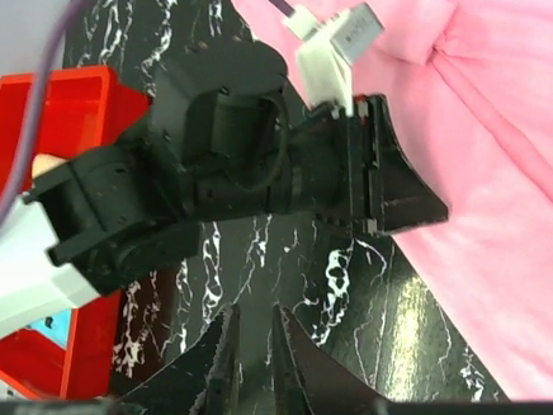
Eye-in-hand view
Q1. In gripper-forward terms, how far away is the pink cloth at (x=518, y=75) from the tips? A rough figure will do.
A1. approx. 267 mm

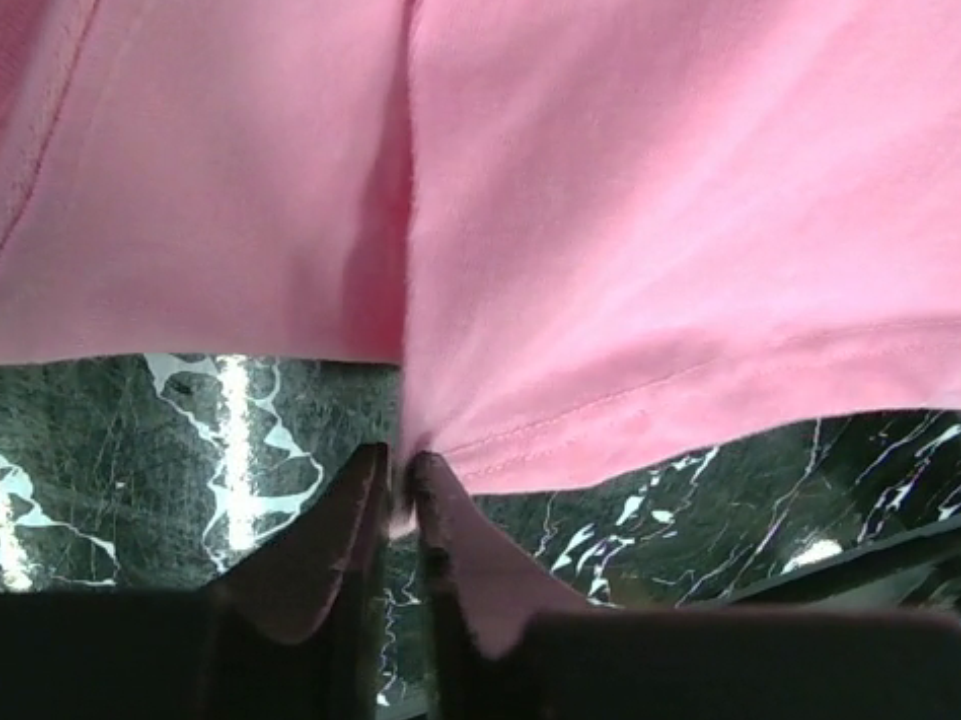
Q2. In gripper-forward terms, how far away is the pink cloth at (x=666, y=159) from the tips? A rough figure will do.
A2. approx. 31 mm

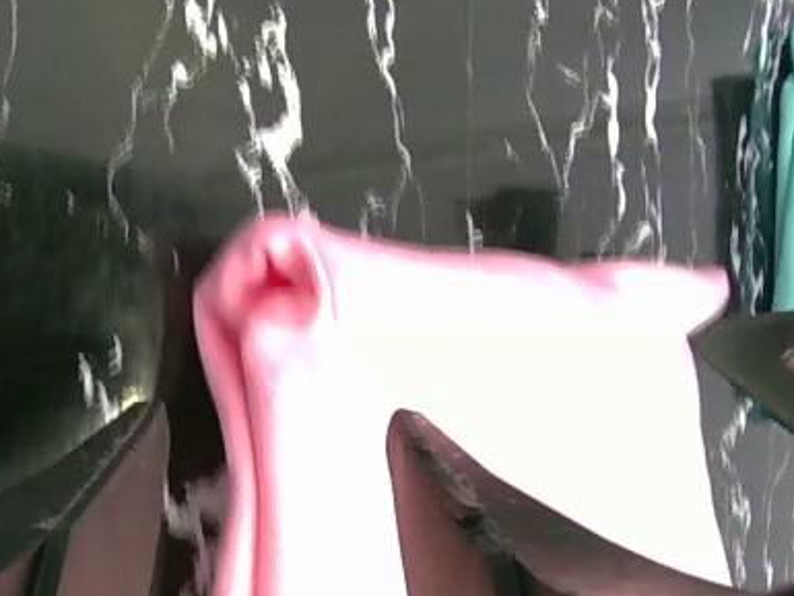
Q3. In gripper-forward terms, how far away is the pink cloth at (x=557, y=372) from the tips? A rough figure will do.
A3. approx. 69 mm

